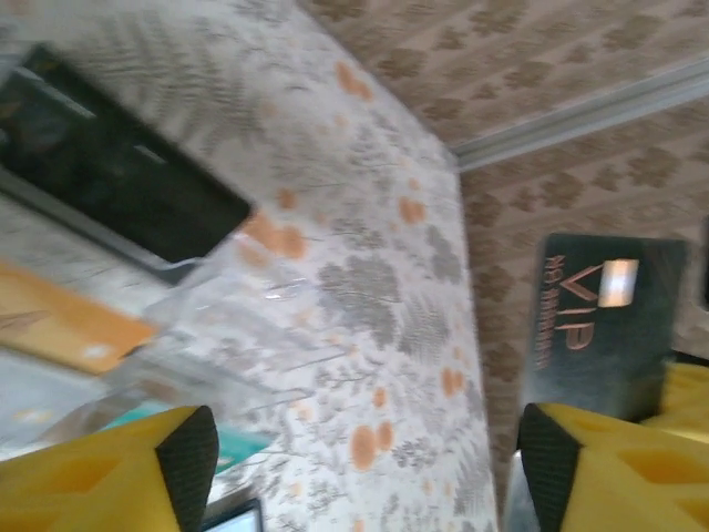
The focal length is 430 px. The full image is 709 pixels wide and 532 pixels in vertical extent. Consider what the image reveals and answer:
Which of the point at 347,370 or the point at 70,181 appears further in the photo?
the point at 347,370

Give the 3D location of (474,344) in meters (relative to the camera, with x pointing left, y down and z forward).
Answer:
(-0.189, 0.126, 0.700)

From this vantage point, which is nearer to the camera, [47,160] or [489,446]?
[47,160]

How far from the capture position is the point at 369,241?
1.583 feet

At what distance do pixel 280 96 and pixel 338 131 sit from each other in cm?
8.9

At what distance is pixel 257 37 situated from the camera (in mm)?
386

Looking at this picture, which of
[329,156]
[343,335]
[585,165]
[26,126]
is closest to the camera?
[26,126]

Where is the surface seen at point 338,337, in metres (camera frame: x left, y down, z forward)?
(0.019, 0.066, 0.404)

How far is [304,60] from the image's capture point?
0.441 meters

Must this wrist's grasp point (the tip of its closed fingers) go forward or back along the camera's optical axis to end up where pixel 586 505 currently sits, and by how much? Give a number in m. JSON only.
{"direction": "back", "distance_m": 0.027}

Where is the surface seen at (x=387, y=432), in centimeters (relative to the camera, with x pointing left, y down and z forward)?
(-3.0, 17.1, 44.2)

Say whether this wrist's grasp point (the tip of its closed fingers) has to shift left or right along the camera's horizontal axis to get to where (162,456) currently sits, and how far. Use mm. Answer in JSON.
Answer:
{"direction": "left", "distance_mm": 34}

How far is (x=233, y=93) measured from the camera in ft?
1.140

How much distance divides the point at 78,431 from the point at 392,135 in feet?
1.631

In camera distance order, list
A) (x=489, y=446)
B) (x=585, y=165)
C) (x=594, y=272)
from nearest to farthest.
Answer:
(x=594, y=272) < (x=489, y=446) < (x=585, y=165)

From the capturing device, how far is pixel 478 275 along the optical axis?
803 millimetres

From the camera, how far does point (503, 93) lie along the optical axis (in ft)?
2.244

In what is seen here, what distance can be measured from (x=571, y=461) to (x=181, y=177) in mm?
155

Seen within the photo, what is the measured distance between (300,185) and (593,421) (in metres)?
0.350

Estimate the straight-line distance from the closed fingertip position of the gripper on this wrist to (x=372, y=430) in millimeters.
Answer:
352

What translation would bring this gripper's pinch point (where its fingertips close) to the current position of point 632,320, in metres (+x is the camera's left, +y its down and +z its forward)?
(-0.067, -0.021, 0.015)

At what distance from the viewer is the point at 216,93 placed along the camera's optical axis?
333 mm

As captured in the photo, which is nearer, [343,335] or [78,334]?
[78,334]

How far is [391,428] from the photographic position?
45.0cm

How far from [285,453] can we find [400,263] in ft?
0.911

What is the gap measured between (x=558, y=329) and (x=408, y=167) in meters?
0.521

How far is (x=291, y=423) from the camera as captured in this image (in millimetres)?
335
